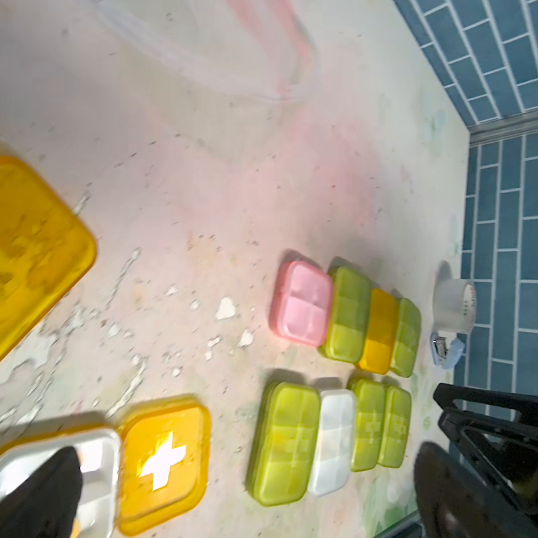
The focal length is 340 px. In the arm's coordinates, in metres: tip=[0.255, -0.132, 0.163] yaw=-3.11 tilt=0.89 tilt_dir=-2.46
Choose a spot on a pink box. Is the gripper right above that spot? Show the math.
Pink box: pixel (304, 286)
Where the gripper would land: (69, 351)
Offset right in the image: about 0.202 m
Offset up in the image: about 0.028 m
Image right, in the arm's axes = (cos(yaw), sin(yaw)) = (cos(-3.11), sin(-3.11)) = (-1.000, -0.032)
Image up, in the arm's axes = (-sin(yaw), cos(yaw)) = (0.032, -1.000)
Move = offset right * image right + offset up * image up = 0.202 * (-1.000, -0.032) + 0.028 * (0.032, -1.000) = (-0.201, -0.034) m
New position = tip + move = (0.255, -0.132) + (-0.201, -0.034) = (0.054, -0.166) m
Distance to move = sqrt((-0.201)^2 + (-0.034)^2) = 0.204 m
Lined up (within 0.02 m)? 0.204 >= 0.02, so no
